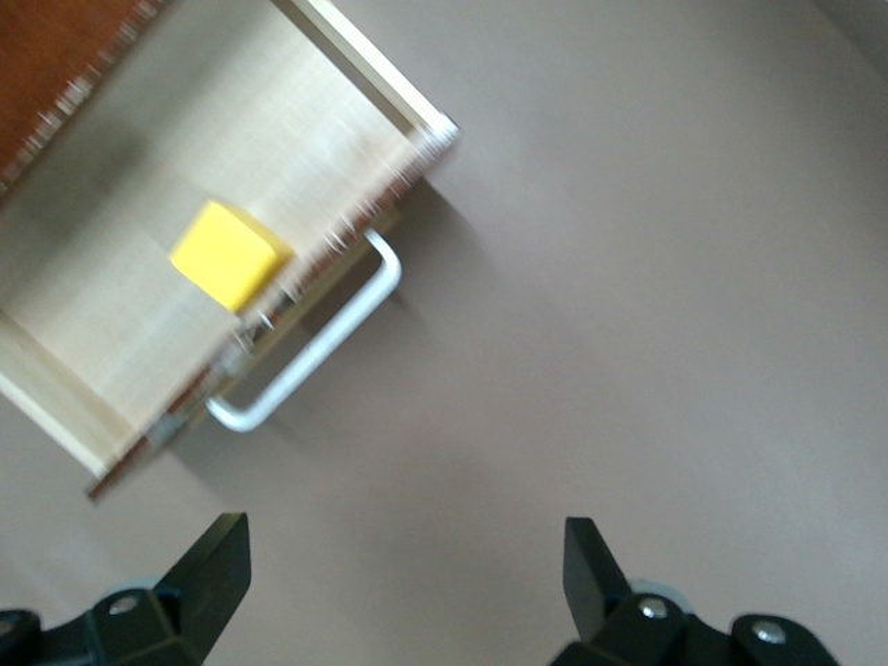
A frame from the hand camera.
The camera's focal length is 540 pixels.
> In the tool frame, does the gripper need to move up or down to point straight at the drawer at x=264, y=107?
Up
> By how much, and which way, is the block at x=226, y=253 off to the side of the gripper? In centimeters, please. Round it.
13 cm left
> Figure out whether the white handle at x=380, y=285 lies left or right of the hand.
Left
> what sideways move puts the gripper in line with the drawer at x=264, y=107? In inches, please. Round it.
5 in left
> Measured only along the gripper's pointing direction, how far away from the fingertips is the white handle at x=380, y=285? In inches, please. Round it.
8 in
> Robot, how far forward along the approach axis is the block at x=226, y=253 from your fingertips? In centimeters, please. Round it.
19 cm
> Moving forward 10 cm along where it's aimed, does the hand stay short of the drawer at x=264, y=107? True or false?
True
